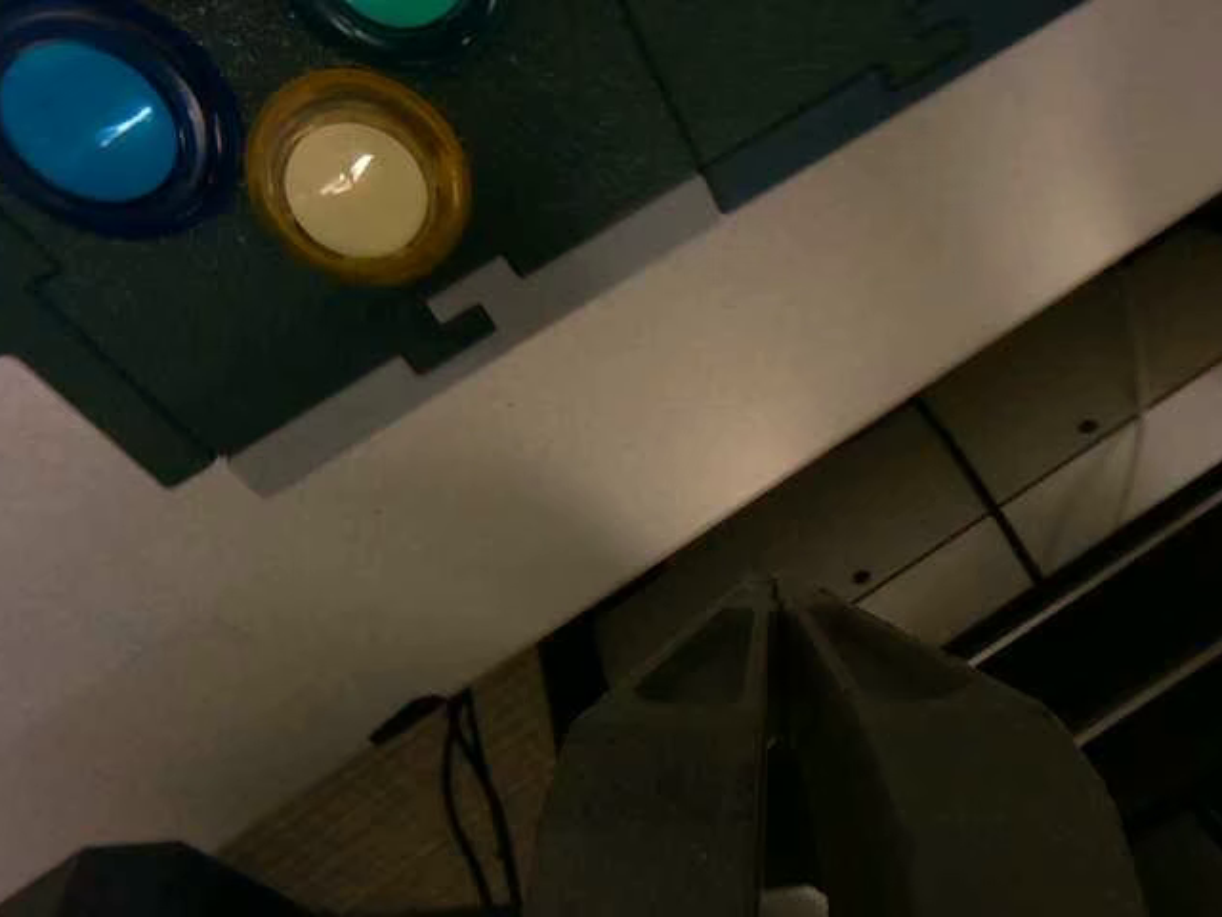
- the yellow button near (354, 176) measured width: 0.8 in.
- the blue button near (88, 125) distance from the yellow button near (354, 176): 1.3 in.
